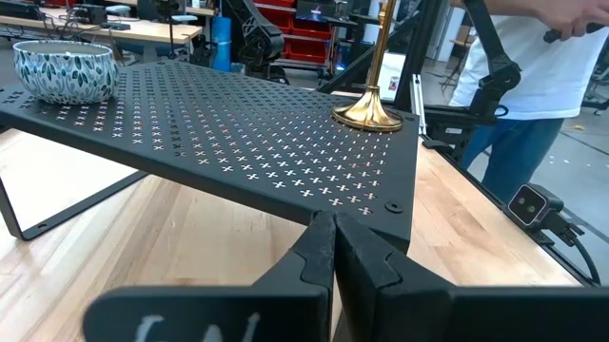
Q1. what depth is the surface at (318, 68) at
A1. I'd say 3.97 m.

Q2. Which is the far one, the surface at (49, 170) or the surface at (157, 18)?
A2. The surface at (157, 18), it's more distant.

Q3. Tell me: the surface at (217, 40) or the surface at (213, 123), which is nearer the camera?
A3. Should be the surface at (213, 123).

